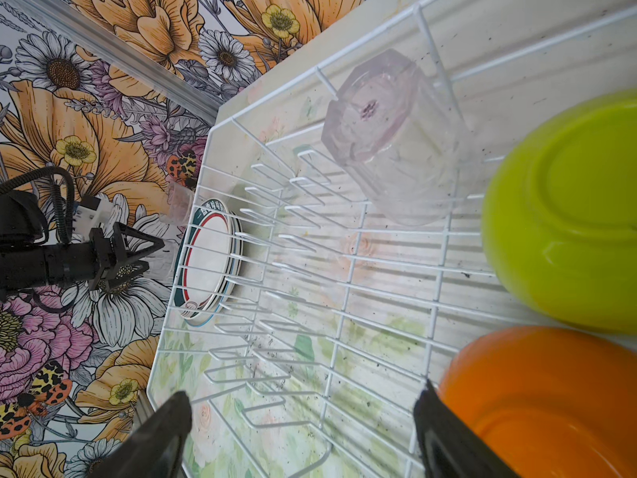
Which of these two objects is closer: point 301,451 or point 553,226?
point 553,226

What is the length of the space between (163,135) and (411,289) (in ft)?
2.339

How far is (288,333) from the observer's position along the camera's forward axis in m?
0.331

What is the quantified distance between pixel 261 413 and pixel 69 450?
599 millimetres

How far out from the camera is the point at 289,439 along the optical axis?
28.8cm

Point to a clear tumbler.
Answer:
[389, 136]

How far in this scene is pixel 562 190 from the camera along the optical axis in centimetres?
12.1

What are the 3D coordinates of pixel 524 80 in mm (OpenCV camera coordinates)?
(157, -113, 224)

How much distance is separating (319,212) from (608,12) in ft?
0.865

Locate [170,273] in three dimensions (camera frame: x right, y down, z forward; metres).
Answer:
(-0.404, 0.090, 0.697)

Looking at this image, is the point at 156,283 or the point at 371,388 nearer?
the point at 371,388

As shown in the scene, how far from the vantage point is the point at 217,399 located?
40.3 cm

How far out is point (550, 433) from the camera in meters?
0.104

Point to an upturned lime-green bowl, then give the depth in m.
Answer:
(589, 207), 0.114 m

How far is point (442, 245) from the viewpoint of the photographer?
229 millimetres

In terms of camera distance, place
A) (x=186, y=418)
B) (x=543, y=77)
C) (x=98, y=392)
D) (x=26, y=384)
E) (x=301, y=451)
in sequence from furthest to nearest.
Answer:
(x=98, y=392) → (x=26, y=384) → (x=301, y=451) → (x=543, y=77) → (x=186, y=418)

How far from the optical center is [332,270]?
307mm

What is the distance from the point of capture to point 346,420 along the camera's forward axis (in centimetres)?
24.9

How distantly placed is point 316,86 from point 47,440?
869mm
